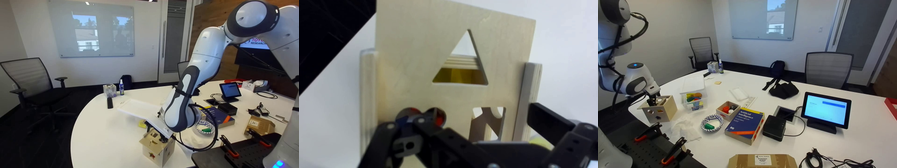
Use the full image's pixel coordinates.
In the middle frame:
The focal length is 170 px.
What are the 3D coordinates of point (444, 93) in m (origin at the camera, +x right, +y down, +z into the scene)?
(-0.004, 0.007, 0.136)

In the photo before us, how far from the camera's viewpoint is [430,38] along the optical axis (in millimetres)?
124

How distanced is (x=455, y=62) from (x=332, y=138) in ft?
0.663

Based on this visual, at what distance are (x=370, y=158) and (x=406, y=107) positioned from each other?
50 millimetres

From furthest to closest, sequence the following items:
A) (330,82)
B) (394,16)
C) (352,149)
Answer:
(352,149)
(330,82)
(394,16)

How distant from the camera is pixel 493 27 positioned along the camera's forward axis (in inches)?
5.40

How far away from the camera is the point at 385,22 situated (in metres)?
0.113

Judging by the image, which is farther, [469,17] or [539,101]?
[539,101]

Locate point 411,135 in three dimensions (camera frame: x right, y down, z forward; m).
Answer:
(-0.025, 0.033, 0.111)

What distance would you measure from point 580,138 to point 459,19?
0.106 metres

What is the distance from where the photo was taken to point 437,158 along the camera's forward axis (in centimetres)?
9.9

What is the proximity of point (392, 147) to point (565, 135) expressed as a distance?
0.096m

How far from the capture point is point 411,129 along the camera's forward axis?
0.114m

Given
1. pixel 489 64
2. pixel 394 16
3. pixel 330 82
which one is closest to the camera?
pixel 394 16

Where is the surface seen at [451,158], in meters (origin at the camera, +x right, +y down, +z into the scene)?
(0.001, 0.035, 0.083)

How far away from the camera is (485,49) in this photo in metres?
0.139

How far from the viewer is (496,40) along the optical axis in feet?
0.461

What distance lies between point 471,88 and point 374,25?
15.6 centimetres

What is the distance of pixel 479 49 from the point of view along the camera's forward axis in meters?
0.138

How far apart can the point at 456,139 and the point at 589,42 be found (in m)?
0.436

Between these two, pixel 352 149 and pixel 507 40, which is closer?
pixel 507 40

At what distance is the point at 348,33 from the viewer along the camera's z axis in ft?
2.707

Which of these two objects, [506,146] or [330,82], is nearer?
[506,146]
